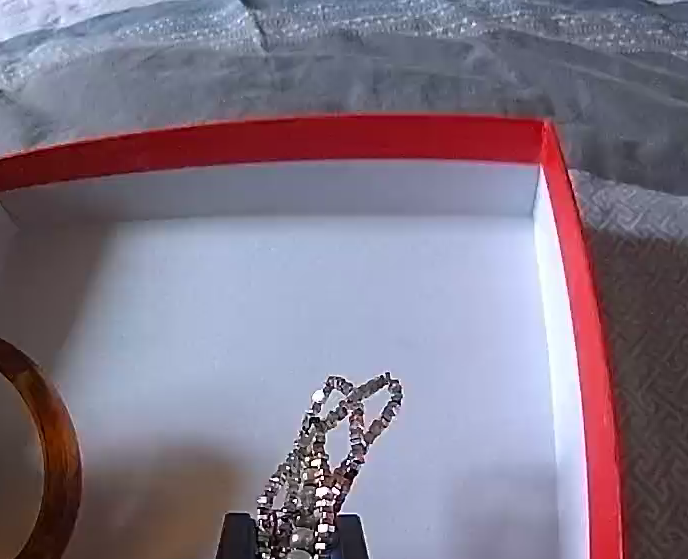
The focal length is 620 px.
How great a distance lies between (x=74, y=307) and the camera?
19.6 centimetres

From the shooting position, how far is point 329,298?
188 millimetres

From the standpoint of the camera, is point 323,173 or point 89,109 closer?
point 323,173

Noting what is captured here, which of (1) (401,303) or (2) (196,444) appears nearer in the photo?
(2) (196,444)

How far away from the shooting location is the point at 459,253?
19.4cm

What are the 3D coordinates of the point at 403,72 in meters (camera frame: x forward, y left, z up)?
(0.289, -0.030, 0.101)

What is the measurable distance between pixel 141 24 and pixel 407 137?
292 millimetres

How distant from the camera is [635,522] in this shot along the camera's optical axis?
0.13 metres

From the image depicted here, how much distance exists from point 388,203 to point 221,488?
0.10 meters

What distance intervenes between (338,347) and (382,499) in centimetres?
4.8

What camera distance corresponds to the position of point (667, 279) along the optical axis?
0.604ft

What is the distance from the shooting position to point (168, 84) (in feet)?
1.01

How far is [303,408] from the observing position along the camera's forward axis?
0.16m

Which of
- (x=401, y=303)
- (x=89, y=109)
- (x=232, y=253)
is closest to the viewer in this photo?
(x=401, y=303)

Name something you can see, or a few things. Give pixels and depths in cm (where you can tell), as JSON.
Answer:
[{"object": "box", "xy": [255, 137], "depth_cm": 19.1}, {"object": "silver beaded necklace", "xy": [341, 420]}]

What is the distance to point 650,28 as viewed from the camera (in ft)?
1.14

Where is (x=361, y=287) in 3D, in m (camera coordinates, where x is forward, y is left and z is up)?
(0.189, -0.005, -0.002)

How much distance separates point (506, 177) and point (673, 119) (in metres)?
0.13
